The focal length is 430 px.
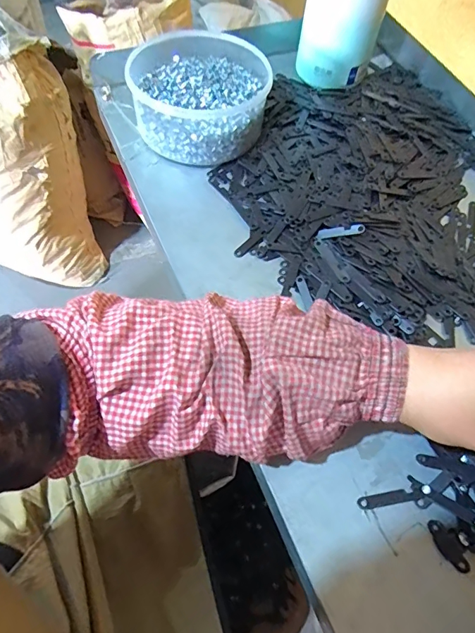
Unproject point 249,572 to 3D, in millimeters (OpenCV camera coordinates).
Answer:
(17, 367, 623)

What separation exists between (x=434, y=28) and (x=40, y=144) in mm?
1242

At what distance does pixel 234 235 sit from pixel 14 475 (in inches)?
10.92

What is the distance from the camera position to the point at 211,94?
0.467 m

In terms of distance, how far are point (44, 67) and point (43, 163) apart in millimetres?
311

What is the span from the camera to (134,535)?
0.465 m

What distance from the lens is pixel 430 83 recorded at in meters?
0.553

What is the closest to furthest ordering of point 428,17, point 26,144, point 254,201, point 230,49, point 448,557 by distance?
1. point 448,557
2. point 254,201
3. point 230,49
4. point 26,144
5. point 428,17

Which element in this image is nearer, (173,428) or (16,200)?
(173,428)

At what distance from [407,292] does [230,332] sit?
0.183 m

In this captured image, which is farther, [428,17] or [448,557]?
[428,17]

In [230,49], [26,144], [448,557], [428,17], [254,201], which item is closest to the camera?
[448,557]

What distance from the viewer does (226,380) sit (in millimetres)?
282

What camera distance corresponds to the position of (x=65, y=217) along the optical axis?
48.70 inches

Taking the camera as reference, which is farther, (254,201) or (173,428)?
(254,201)

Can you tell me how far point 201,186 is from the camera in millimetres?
458

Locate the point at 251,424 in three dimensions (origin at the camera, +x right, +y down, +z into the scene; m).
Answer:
(0.009, 0.068, 0.271)

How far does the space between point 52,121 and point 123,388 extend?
1043 millimetres

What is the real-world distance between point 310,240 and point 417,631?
0.305 metres

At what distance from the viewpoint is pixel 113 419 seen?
27.9 centimetres

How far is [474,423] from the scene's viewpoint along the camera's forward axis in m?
0.261

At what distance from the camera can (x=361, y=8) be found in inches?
18.73

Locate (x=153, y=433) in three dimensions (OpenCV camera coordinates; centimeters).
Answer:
(-5.6, 7.8, 29.1)
